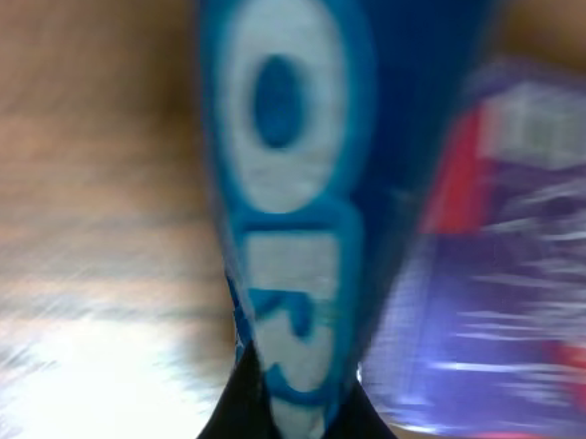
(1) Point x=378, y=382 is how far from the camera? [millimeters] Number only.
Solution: 141
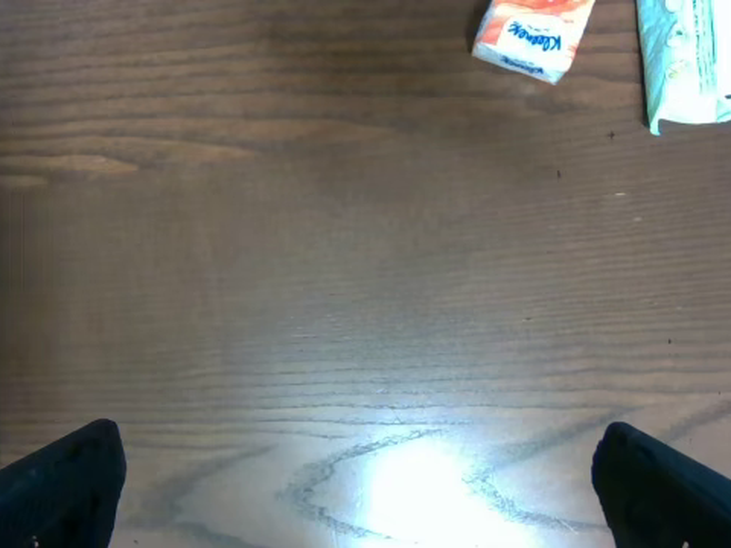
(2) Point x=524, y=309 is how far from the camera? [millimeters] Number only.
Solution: 304
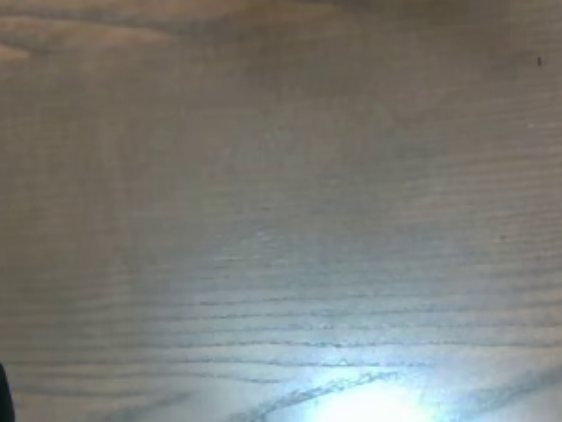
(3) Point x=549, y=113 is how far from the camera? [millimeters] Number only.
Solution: 294
